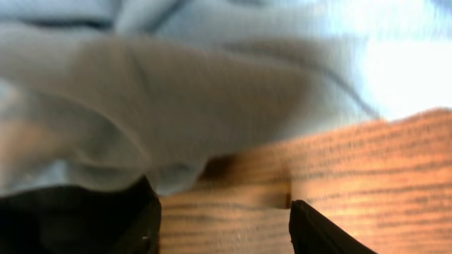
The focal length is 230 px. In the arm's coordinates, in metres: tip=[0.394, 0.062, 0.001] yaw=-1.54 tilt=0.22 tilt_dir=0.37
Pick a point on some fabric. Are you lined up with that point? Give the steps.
Fabric: pixel (207, 78)
Going straight down, the gripper lands at: (226, 198)
Offset right in the picture ≈ -0.007 m
Offset up in the picture ≈ 0.052 m
Picture right, in the arm's axes = (cos(yaw), sin(yaw)) = (cos(-1.54), sin(-1.54)) = (0.031, -1.000)
Picture up, in the arm's axes = (-sin(yaw), cos(yaw)) = (1.000, 0.031)
Move = offset right × picture right + offset up × picture up = -0.007 × (0.031, -1.000) + 0.052 × (1.000, 0.031) = (0.052, 0.009) m
Goal = tip + move = (0.394, 0.062) + (0.052, 0.009) = (0.446, 0.071) m
Length of the move = √(0.052² + 0.009²) = 0.053 m
Lined up (within 0.02 m)? 0.053 ≥ 0.02, so no
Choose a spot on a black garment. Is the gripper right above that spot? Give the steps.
Black garment: pixel (61, 219)
Going straight down, the gripper lands at: (226, 198)
Offset right in the picture ≈ -0.072 m
Offset up in the picture ≈ -0.010 m
Picture right, in the arm's axes = (cos(yaw), sin(yaw)) = (cos(-1.54), sin(-1.54)) = (0.031, -1.000)
Picture up, in the arm's axes = (-sin(yaw), cos(yaw)) = (1.000, 0.031)
Move = offset right × picture right + offset up × picture up = -0.072 × (0.031, -1.000) + (-0.010) × (1.000, 0.031) = (-0.012, 0.072) m
Goal = tip + move = (0.394, 0.062) + (-0.012, 0.072) = (0.382, 0.134) m
Length of the move = √((-0.012)² + 0.072²) = 0.073 m
Lined up (within 0.02 m)? 0.073 ≥ 0.02, so no
